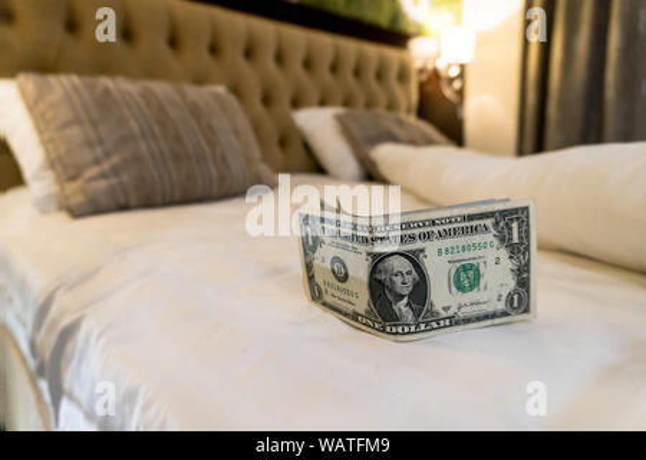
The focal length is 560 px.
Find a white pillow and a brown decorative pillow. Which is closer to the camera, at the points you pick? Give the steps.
White pillow: pixel (329, 141), depth: about 194.1 cm
Brown decorative pillow: pixel (139, 143), depth: about 129.9 cm
Comparison: 129.9 < 194.1
Closer: brown decorative pillow
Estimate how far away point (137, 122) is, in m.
1.316
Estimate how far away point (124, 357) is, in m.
0.784
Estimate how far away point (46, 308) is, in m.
0.961
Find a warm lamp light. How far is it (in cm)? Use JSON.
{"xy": [445, 59], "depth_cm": 253.6}
